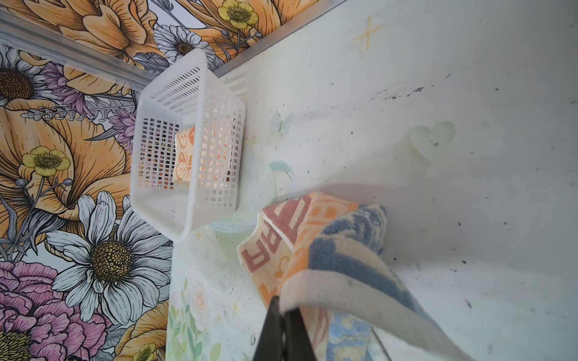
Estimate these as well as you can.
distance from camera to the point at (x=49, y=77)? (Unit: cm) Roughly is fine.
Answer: Its depth is about 43 centimetres.
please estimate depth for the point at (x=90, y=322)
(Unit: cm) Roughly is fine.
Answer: About 50 centimetres from the camera.
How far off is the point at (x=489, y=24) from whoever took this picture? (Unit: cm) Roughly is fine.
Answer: It's about 16 centimetres away.
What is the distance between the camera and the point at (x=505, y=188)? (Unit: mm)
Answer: 153 millimetres or so.
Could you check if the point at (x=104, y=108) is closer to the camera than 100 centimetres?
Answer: yes
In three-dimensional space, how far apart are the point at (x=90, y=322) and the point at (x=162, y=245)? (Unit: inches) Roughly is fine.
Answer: Around 9 inches.
